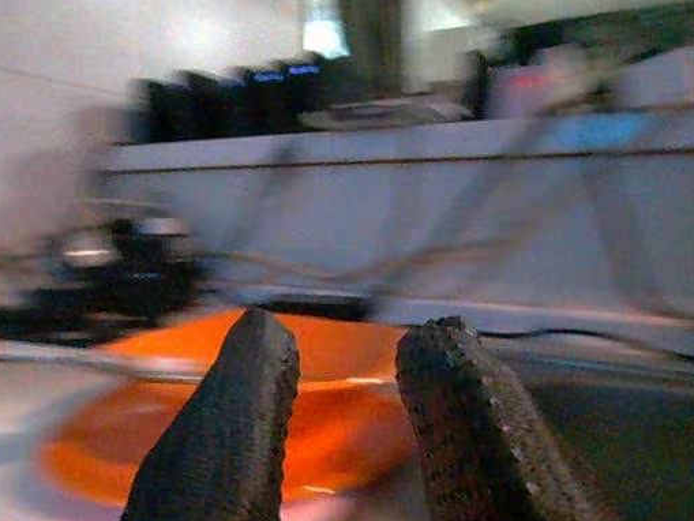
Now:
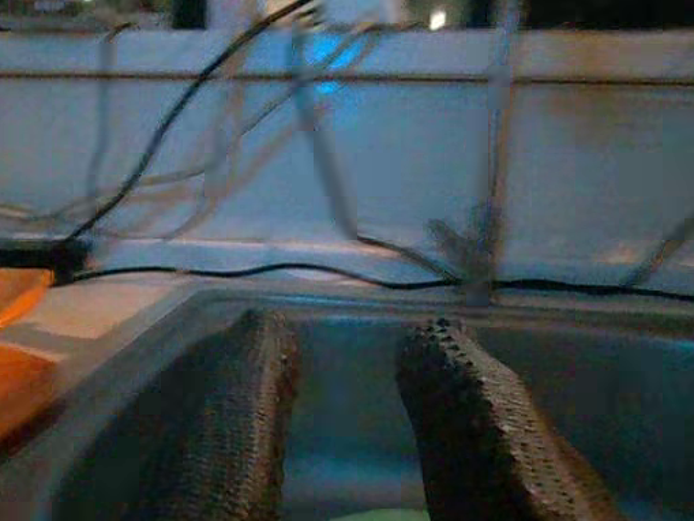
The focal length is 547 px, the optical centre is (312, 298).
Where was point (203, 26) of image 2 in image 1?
[491, 117]
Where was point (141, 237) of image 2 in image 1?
[423, 298]
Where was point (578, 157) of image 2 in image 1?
out of view
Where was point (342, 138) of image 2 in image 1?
[631, 209]
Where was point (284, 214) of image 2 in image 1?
[563, 280]
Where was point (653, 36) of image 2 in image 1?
out of view
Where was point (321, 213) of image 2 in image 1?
[602, 280]
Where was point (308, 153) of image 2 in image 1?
[593, 223]
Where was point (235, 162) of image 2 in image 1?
[517, 232]
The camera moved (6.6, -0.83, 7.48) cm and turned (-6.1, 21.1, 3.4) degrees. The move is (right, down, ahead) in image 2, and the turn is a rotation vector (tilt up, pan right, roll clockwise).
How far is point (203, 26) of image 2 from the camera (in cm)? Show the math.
Match in image 1: (491, 117)
Lens distortion: small
Without the rotation = (491, 117) rotated by (6.1, -21.1, -3.4) degrees = (274, 55)
Shift in x = 274 - 203 = 71 px
Pixels from centre = 274 - 312 = -38 px
Depth = (focal length × move right - pixels from centre × move ahead) / shift = (547 × 6.6 - (-38) × 7.48) / 71 = (3610.2 - (-284.24)) / 71 = 3894.44 / 71 = 54.9 cm
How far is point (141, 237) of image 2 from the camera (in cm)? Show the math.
Match in image 1: (423, 298)
Lens distortion: small
Without the rotation = (423, 298) rotated by (6.1, -21.1, -3.4) degrees = (217, 239)
Shift in x = 217 - 141 = 76 px
Pixels from centre = 217 - 312 = -95 px
Depth = (focal length × move right - pixels from centre × move ahead) / shift = (547 × 6.6 - (-95) × 7.48) / 76 = (3610.2 - (-710.6)) / 76 = 4320.8 / 76 = 56.9 cm
